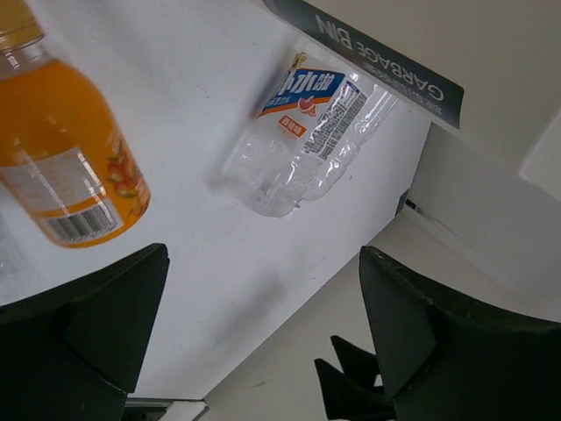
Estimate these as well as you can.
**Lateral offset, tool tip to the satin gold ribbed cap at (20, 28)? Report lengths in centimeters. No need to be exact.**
10 cm to the left.

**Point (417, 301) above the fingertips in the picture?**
No.

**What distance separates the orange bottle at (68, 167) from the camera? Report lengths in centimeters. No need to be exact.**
16 cm.

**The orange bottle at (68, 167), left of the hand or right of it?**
Left.

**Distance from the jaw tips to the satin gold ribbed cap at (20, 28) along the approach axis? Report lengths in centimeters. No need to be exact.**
6 cm.

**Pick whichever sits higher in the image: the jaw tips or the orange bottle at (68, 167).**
The orange bottle at (68, 167).

